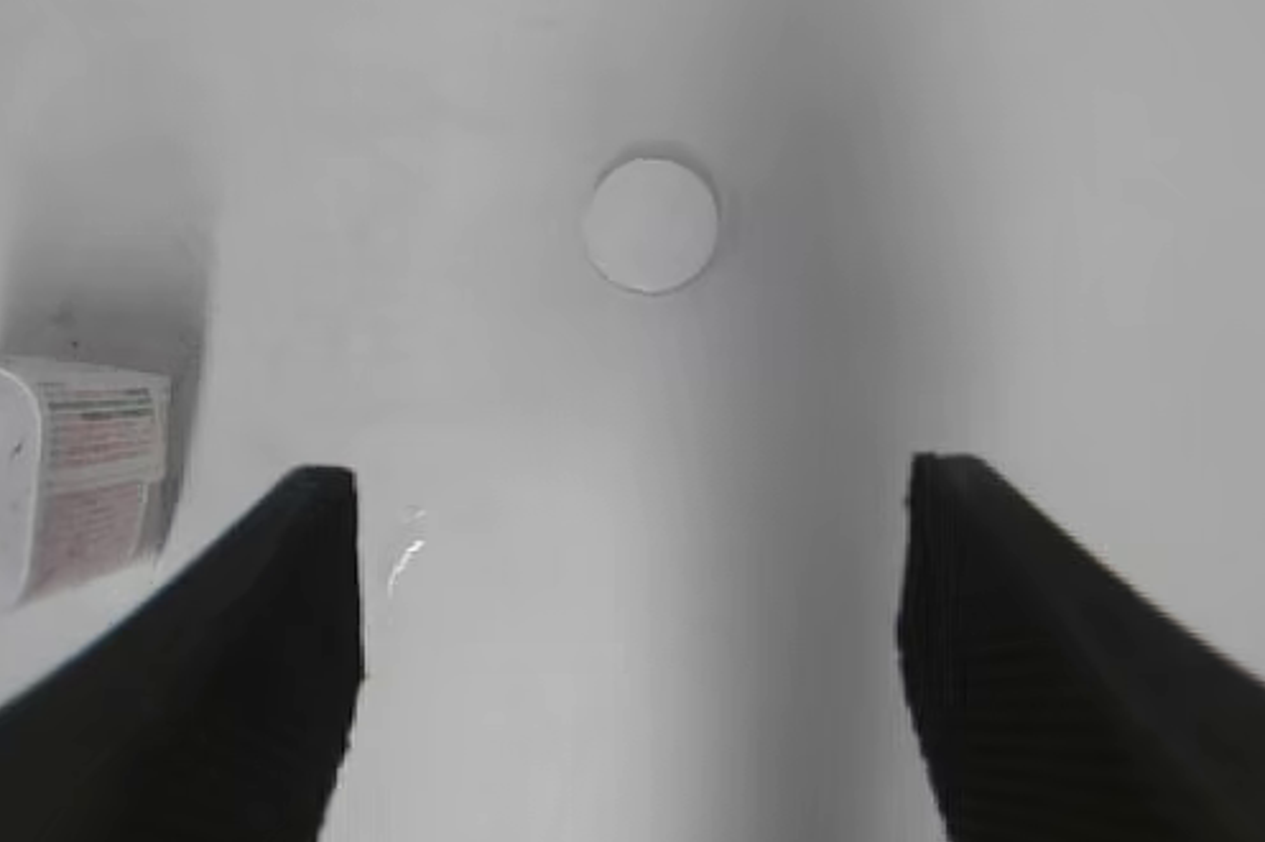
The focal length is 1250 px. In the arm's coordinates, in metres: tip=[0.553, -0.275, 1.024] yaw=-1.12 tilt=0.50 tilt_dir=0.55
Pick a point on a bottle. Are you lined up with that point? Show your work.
Bottle: at (6, 488)
Spot straight below the gripper: (668, 437)
Error right in the image ≈ -0.138 m
Error up in the image ≈ -0.005 m
Image right, in the arm's axes = (cos(yaw), sin(yaw)) = (cos(-1.12), sin(-1.12)) = (0.436, -0.900)
Image up, in the arm's axes = (-sin(yaw), cos(yaw)) = (0.900, 0.436)
Move = error right * image right + error up * image up = -0.138 * (0.436, -0.900) + (-0.005) * (0.900, 0.436) = (-0.065, 0.122) m
New position = tip + move = (0.553, -0.275) + (-0.065, 0.122) = (0.488, -0.153) m
Length of the move = sqrt((-0.065)^2 + 0.122^2) = 0.138 m
Lined up (within 0.02 m)? 0.138 >= 0.02, so no
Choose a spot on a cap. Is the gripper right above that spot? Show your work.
Cap: at (656, 225)
Spot straight below the gripper: (668, 437)
Error right in the image ≈ -0.003 m
Error up in the image ≈ 0.060 m
Image right, in the arm's axes = (cos(yaw), sin(yaw)) = (cos(-1.12), sin(-1.12)) = (0.436, -0.900)
Image up, in the arm's axes = (-sin(yaw), cos(yaw)) = (0.900, 0.436)
Move = error right * image right + error up * image up = -0.003 * (0.436, -0.900) + 0.060 * (0.900, 0.436) = (0.053, 0.029) m
New position = tip + move = (0.553, -0.275) + (0.053, 0.029) = (0.606, -0.246) m
Length of the move = sqrt(0.053^2 + 0.029^2) = 0.060 m
Lined up (within 0.02 m)? 0.060 >= 0.02, so no
